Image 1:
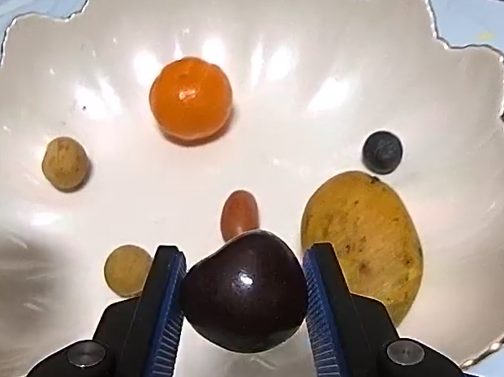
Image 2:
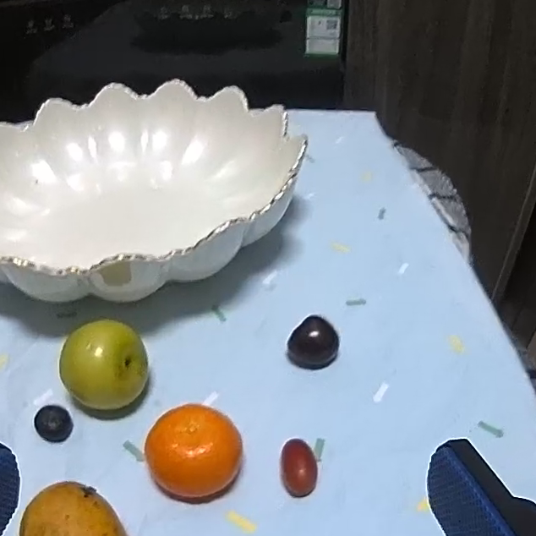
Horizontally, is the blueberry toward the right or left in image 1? right
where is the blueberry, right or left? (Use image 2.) left
